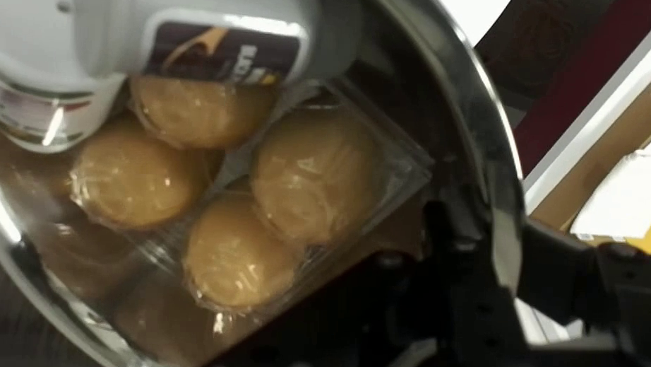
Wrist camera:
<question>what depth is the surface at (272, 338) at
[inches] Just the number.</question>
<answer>3.8</answer>
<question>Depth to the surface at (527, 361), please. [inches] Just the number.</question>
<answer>3.2</answer>
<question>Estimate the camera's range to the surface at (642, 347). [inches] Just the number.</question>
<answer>3.3</answer>
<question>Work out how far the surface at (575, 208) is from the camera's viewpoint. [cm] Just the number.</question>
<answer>100.2</answer>
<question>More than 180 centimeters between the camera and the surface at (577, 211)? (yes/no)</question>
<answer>No.</answer>
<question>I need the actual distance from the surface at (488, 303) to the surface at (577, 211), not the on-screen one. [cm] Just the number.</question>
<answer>102.2</answer>
